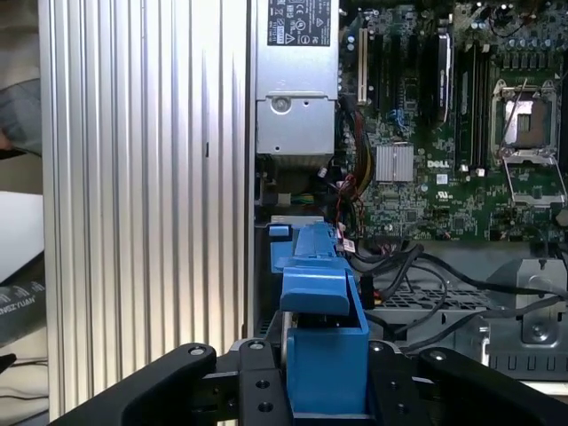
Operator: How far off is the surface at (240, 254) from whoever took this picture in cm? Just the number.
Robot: 45.6
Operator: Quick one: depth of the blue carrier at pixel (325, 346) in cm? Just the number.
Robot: 10.4
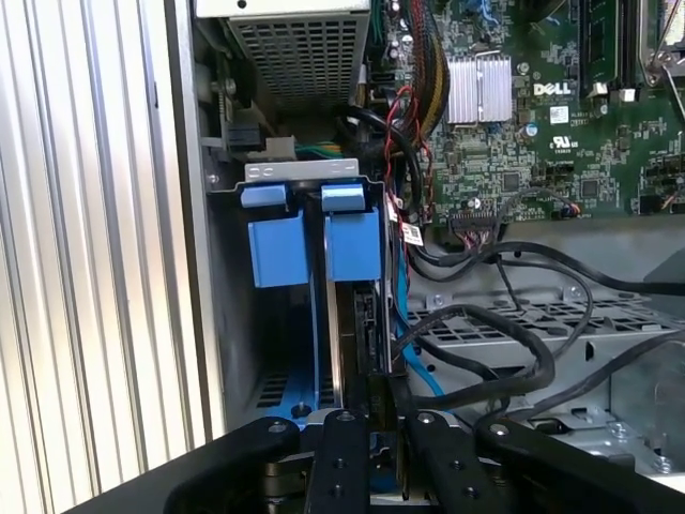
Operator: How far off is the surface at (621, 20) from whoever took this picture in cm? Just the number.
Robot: 28.0
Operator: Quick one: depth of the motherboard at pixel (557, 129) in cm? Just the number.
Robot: 30.0
